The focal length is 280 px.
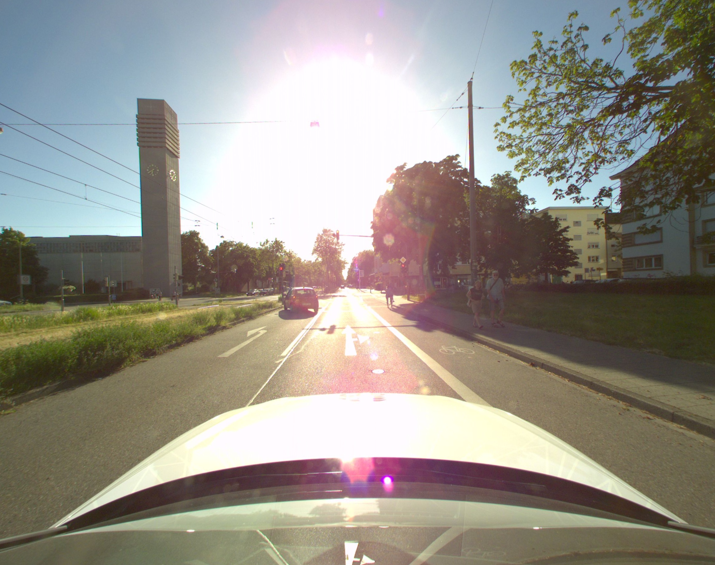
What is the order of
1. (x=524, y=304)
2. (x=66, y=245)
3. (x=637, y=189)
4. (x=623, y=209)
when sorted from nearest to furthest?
(x=637, y=189) < (x=623, y=209) < (x=524, y=304) < (x=66, y=245)

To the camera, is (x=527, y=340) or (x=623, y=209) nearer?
(x=527, y=340)

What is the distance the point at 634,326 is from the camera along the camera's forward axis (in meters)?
7.26

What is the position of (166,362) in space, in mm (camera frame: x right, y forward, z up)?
(-3950, 5858, -1646)

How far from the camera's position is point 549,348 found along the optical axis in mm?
6017

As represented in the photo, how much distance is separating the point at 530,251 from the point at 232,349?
2442 cm

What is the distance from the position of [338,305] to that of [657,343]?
1754 centimetres

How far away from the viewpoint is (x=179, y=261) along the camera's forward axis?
61.8 m

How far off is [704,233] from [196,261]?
84108 mm

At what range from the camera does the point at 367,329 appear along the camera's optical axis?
1000 cm

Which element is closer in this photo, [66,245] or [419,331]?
[419,331]

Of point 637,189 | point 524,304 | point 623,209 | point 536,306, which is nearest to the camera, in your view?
point 637,189

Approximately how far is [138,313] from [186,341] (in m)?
12.3

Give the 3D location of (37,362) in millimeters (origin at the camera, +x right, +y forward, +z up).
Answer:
(-5046, 4462, -1253)

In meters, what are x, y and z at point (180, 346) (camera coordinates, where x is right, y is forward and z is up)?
(-4.70, 7.50, -1.68)

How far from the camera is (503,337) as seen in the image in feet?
24.4

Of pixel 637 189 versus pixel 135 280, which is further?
pixel 135 280

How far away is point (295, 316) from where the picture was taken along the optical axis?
565 inches

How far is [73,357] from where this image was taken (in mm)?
4825

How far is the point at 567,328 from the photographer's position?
764 cm

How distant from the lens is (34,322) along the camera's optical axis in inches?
455

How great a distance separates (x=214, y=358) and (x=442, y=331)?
22.1 ft

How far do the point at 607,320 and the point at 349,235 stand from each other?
18.4 m
